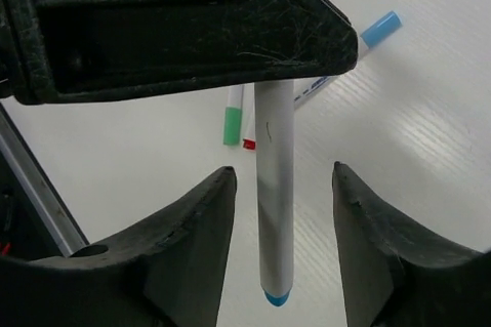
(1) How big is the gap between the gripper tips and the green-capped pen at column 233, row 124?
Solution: About 18.8 cm.
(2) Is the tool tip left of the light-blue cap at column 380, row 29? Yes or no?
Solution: Yes.
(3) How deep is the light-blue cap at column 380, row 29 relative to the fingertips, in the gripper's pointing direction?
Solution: About 16.3 cm.
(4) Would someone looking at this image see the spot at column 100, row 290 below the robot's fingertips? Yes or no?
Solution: Yes.
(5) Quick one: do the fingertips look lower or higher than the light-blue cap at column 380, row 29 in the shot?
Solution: Lower.
